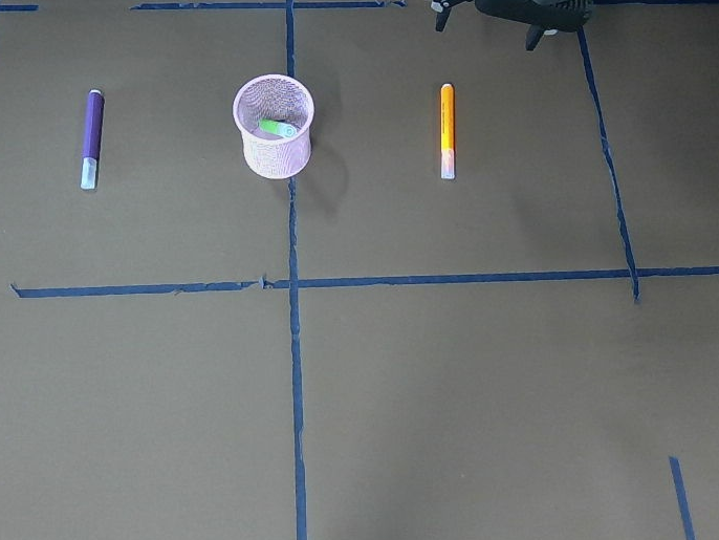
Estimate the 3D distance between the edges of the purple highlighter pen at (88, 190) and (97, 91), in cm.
13.3
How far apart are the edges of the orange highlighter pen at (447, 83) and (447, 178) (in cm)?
13.1
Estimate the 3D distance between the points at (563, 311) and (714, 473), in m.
0.223
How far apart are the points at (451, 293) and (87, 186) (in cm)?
45.3
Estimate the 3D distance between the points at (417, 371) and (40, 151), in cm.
52.5
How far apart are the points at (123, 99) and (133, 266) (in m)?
0.226
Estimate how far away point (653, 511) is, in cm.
74.5
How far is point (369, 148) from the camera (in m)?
0.906
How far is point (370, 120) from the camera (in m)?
0.927
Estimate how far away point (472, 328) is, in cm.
81.9
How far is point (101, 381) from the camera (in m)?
0.782
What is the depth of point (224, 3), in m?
0.990
